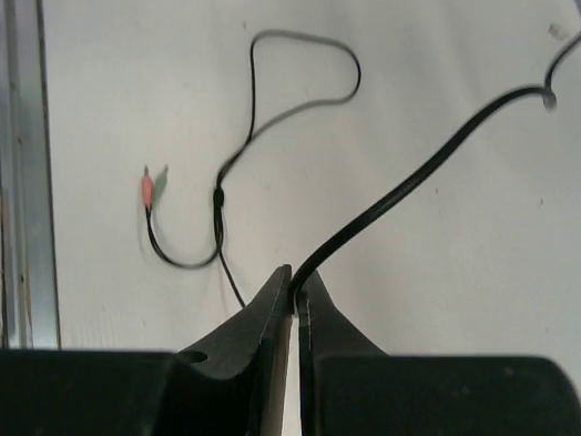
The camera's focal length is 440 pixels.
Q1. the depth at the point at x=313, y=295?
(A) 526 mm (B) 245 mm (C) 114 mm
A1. C

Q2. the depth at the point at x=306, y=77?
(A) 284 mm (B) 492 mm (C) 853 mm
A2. B

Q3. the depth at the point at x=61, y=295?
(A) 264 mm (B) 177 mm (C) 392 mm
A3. C

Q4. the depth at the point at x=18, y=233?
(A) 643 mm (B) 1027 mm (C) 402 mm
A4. C

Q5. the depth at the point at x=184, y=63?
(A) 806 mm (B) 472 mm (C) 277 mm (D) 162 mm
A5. B

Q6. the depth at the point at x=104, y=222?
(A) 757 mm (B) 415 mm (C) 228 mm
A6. B

